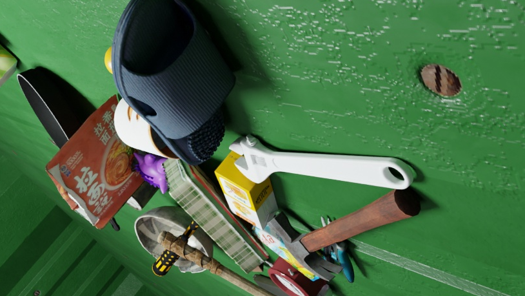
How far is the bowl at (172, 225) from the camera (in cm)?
124.1
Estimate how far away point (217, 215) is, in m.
0.905
